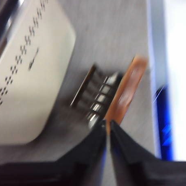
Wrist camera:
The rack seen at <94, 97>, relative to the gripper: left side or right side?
left
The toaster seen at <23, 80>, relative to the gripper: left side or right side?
left
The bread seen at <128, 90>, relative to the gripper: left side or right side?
right
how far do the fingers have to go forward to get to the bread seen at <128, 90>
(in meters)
about 0.069 m
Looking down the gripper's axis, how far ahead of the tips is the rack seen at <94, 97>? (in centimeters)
about 21.1 cm
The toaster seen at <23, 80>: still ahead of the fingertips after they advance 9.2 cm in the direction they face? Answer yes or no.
yes
